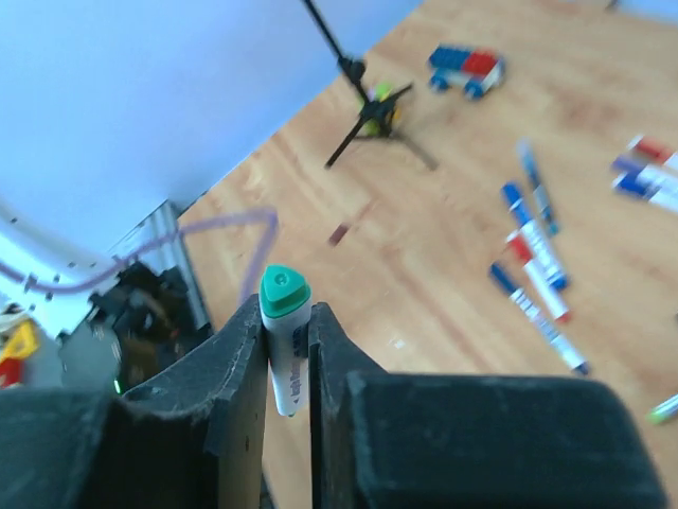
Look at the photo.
Give me the depth of the surface at x=337, y=242.
[A] 645 mm [B] 1738 mm [C] 1059 mm [D] 393 mm
A
Tell me how far into the scene the surface at x=485, y=177 sits, measured from the camera.
[A] 330 mm [B] 579 mm
B
Depth to the surface at x=273, y=41, please.
[A] 2321 mm [B] 3870 mm [C] 835 mm [D] 1392 mm
C
How far into the scene is the surface at x=674, y=174, counting from the camera?
[A] 468 mm [B] 257 mm
A
What's the depth of the surface at x=429, y=113 in this frame?
[A] 323 mm [B] 687 mm [C] 1461 mm [D] 3110 mm
B
Depth reading at the surface at x=407, y=118?
[A] 6362 mm [B] 706 mm [C] 3057 mm [D] 1469 mm
B
